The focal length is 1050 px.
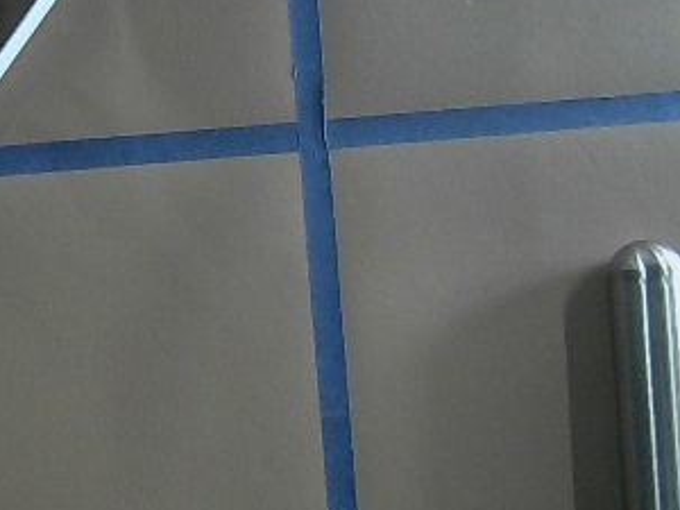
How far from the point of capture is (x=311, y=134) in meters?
0.35

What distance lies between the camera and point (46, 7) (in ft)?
1.11

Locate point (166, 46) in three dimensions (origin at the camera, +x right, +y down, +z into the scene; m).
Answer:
(-0.057, -0.069, 0.345)

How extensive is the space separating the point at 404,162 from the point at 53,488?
0.16 metres

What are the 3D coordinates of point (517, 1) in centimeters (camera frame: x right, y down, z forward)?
(5.9, -8.4, 35.8)

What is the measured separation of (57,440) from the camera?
34.5cm

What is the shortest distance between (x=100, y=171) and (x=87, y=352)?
2.38 inches

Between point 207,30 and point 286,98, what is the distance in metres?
0.03

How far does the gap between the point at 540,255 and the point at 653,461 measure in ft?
0.25

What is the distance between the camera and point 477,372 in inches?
14.13

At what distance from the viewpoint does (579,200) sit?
362 mm

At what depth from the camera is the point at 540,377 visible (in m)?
0.36

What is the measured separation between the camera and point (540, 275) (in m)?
0.36

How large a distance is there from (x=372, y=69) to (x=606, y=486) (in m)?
0.16

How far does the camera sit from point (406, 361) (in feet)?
1.17

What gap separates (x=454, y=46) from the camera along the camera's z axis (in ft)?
1.17

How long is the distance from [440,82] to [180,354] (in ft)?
0.41

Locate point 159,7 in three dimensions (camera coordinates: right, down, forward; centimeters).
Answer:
(-5.9, -8.1, 34.5)
